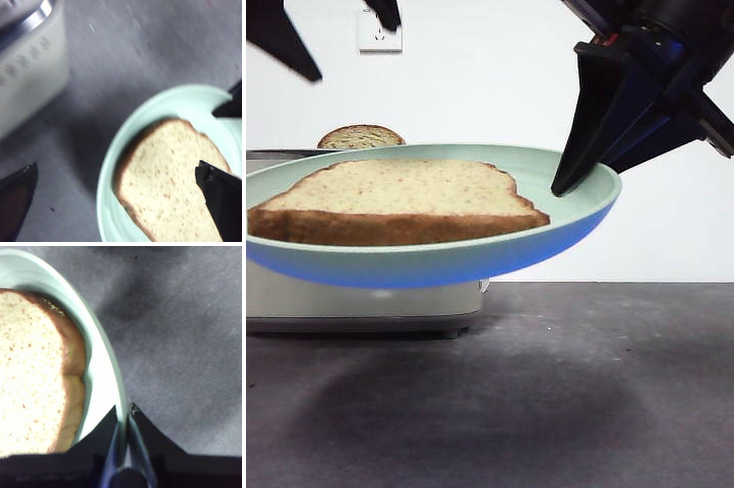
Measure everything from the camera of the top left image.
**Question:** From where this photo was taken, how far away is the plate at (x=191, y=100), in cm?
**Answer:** About 21.1 centimetres.

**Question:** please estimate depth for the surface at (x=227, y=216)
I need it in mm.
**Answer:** About 105 millimetres.

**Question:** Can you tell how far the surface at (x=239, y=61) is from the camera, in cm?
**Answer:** About 44.4 centimetres.

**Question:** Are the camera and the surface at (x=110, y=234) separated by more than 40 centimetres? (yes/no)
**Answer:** No.

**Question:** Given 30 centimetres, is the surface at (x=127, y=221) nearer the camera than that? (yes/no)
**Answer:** Yes.

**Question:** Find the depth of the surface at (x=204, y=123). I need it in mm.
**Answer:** About 231 millimetres.

